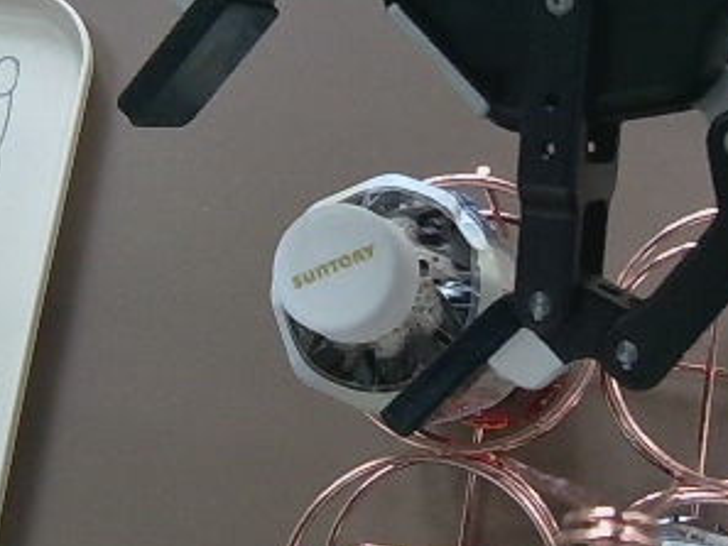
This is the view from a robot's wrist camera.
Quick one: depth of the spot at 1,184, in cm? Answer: 50.8 centimetres
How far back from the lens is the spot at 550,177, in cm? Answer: 20.6 centimetres
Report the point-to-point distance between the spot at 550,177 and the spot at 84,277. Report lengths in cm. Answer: 32.8 centimetres
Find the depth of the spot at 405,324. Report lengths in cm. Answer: 29.9 centimetres
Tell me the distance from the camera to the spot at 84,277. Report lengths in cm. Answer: 49.7 centimetres
